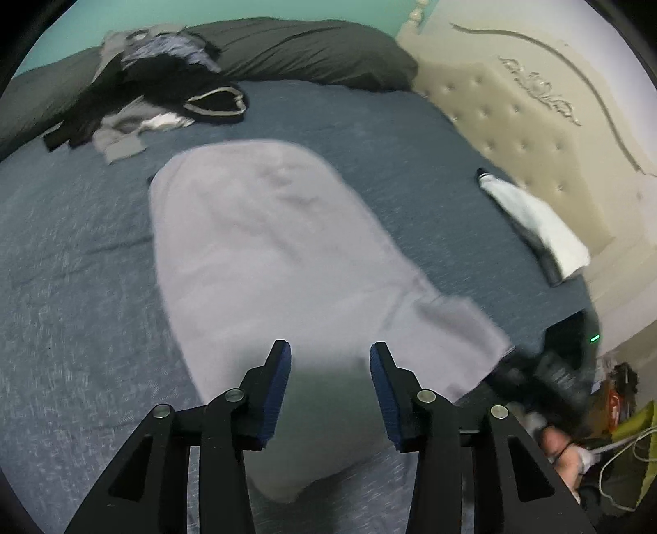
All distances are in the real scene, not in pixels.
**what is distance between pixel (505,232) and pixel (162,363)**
Approx. 69.0 centimetres

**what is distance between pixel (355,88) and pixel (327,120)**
Approx. 38.2 centimetres

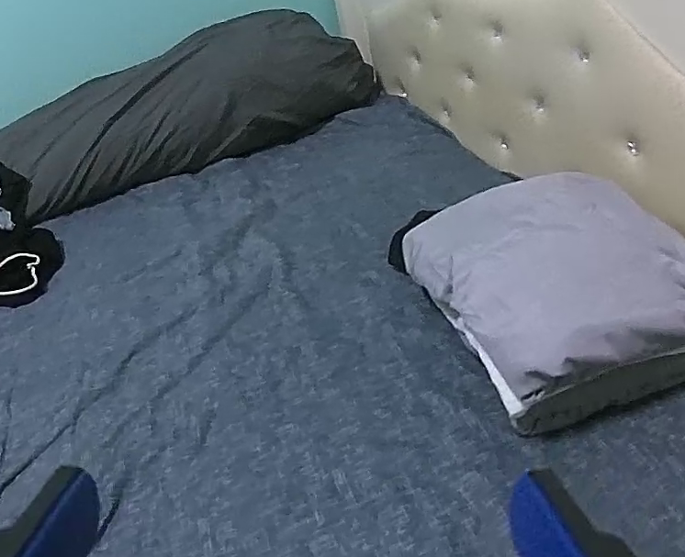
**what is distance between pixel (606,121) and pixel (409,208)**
Approx. 34.6 centimetres

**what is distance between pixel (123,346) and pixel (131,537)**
Approx. 30.1 centimetres

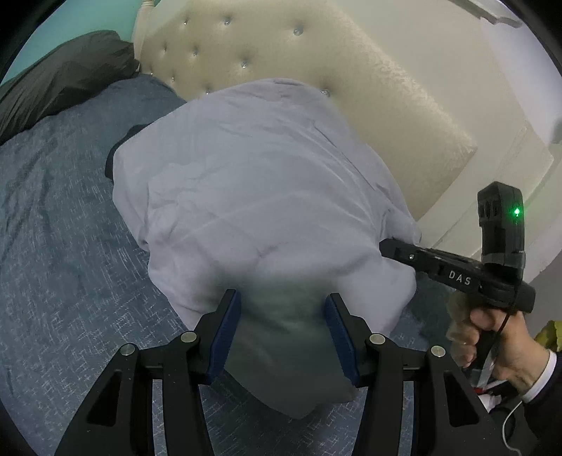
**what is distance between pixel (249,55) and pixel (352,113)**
Approx. 24.0 centimetres

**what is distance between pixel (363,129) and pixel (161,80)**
Approx. 65.5 centimetres

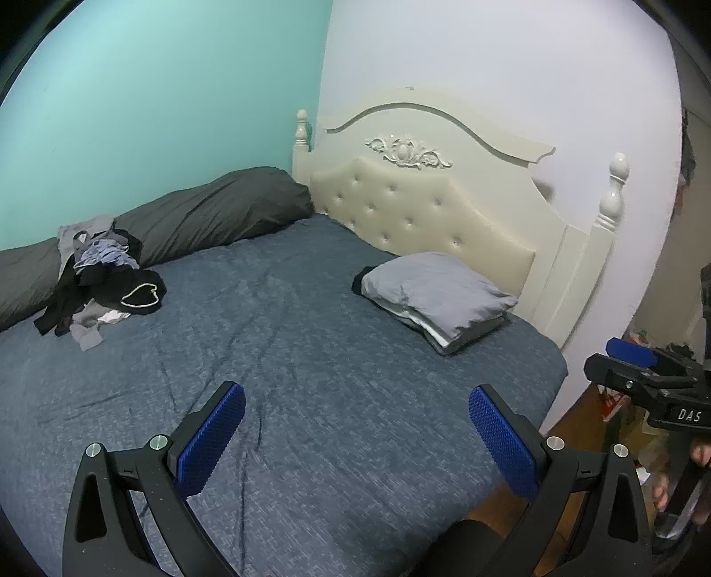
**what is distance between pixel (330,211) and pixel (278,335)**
Approx. 78.8 centimetres

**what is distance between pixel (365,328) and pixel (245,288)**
Approx. 39.8 centimetres

